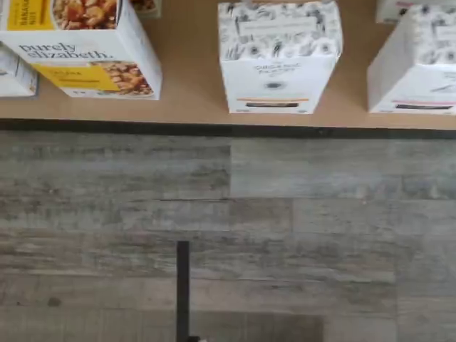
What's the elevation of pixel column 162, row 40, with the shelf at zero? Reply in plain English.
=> Its height is 0.0 inches.
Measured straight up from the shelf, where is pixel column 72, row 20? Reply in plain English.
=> Its height is 8.1 inches.
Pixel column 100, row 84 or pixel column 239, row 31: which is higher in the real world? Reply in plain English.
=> Pixel column 239, row 31 is higher.
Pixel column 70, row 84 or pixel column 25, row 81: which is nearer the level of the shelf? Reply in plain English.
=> Pixel column 25, row 81 is lower.
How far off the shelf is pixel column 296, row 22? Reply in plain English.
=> It's 7.4 inches up.
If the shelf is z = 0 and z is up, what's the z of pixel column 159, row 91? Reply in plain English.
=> Its height is 0.0 inches.
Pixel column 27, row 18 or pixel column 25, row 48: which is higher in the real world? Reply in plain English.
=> Pixel column 27, row 18 is higher.
